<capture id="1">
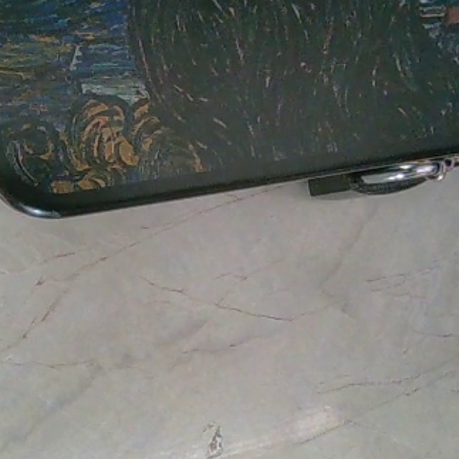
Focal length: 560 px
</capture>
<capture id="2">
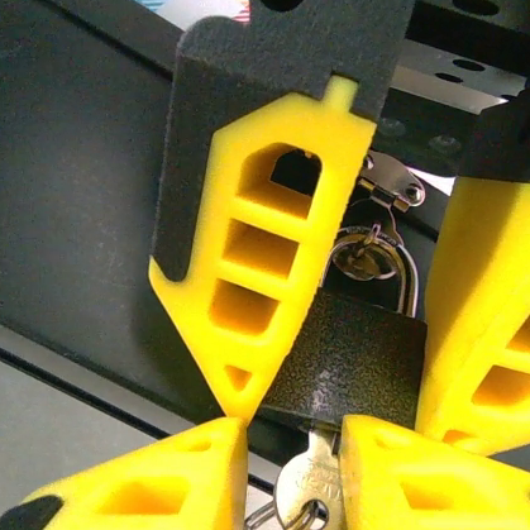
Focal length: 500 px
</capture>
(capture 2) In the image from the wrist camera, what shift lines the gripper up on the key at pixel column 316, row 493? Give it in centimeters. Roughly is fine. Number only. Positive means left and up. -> (0, -1)
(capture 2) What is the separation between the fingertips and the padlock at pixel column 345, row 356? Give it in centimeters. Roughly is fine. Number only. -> 2
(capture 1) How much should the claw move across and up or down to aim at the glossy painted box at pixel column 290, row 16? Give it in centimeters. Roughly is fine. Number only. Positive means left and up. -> (-2, 6)
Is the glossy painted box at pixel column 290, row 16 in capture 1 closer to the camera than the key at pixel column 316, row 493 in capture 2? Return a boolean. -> False
